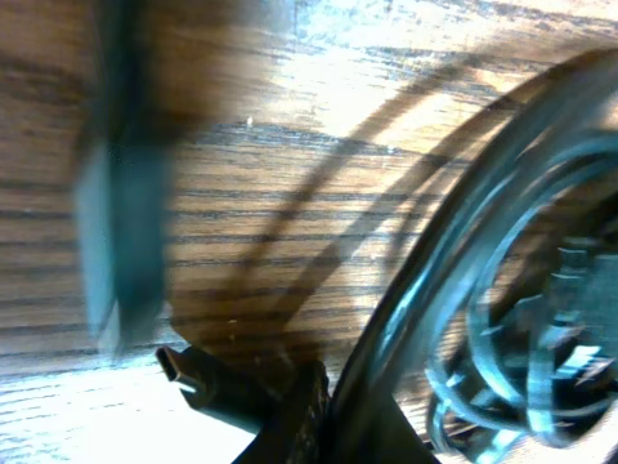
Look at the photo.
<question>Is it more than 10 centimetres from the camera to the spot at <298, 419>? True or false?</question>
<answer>False</answer>
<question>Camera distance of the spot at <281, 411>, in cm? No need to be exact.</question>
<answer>It's roughly 7 centimetres from the lens.</answer>
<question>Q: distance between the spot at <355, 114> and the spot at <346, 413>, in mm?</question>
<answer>Looks like 54 millimetres.</answer>
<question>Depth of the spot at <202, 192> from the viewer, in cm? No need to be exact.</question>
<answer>About 6 centimetres.</answer>
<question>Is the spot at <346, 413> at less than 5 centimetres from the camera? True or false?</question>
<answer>False</answer>
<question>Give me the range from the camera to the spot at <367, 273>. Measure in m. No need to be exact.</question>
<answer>Close to 0.08 metres.</answer>
